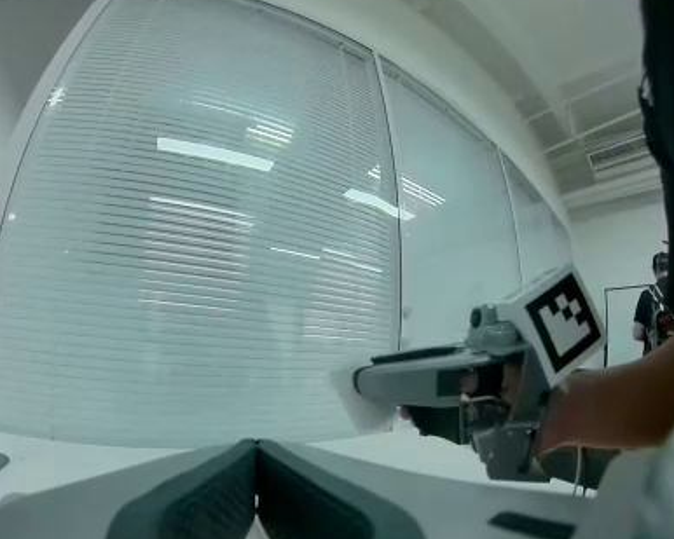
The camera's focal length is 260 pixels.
Prompt: Range to point (63, 334)?
Response: Roughly 12.6 inches

Prompt: Which is closer to where the photo was taken from, point (163, 351) or point (351, 225)?
Response: Point (163, 351)

Prompt: Which has the larger depth value, point (297, 421) or point (392, 384)?
Response: Point (297, 421)

Prompt: What's the z-distance of point (182, 342) from the camera?
Response: Roughly 18.2 inches

Prompt: How much is the distance from point (297, 421) to point (182, 342)?
Response: Roughly 13.4 inches

Prompt: Depth estimate for point (152, 382), please.
Response: Roughly 16.1 inches

